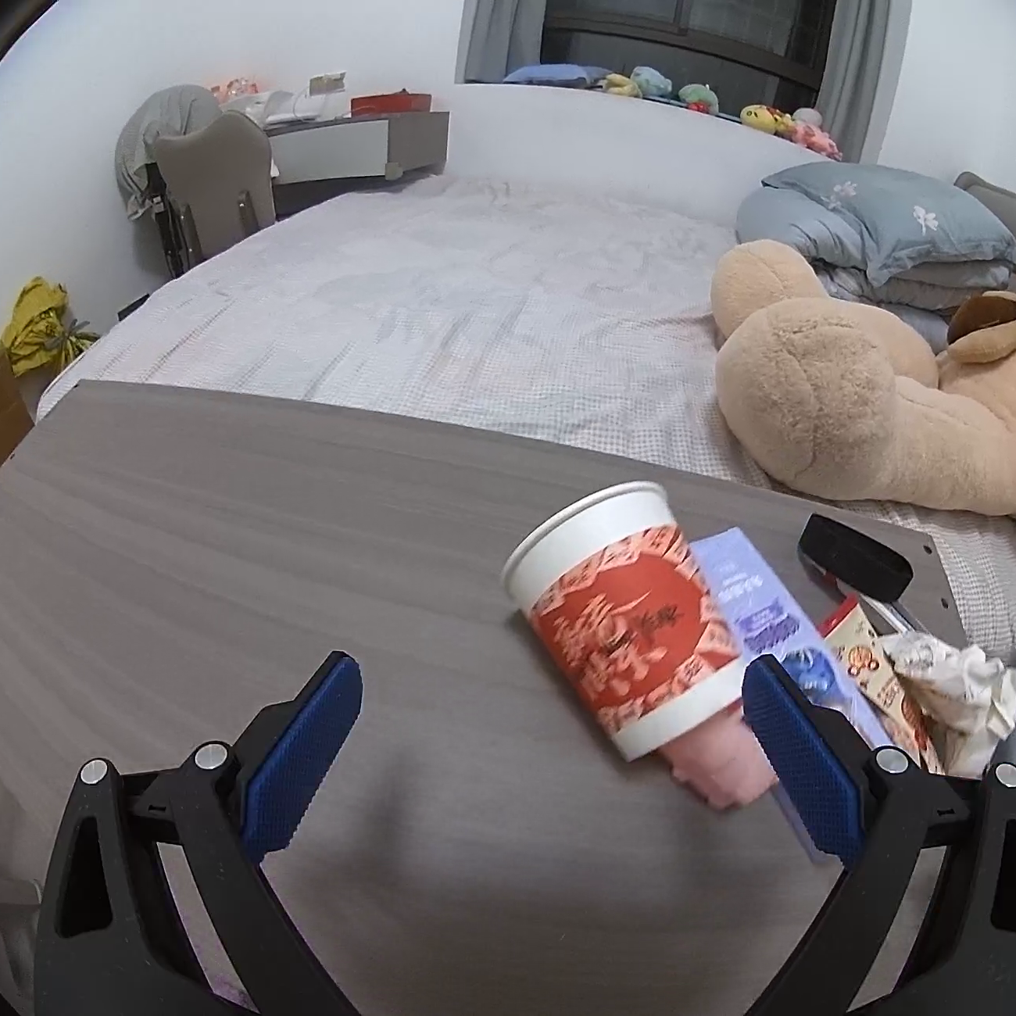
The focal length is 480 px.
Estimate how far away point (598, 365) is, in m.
0.540
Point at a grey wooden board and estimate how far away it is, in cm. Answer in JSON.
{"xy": [168, 555], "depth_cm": 19.5}
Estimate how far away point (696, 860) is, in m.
0.141
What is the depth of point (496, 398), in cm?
46.9
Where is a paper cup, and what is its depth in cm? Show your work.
Location: (606, 580)
Edges: (555, 660), (702, 577)
Size in the image = √((702 − 555)² + (660 − 577)²) = 169 px
Physical size ≈ 5.7 cm
Distance = focal length × physical size ÷ size in the image = 480 × 5.7 ÷ 169 = 16.2 cm
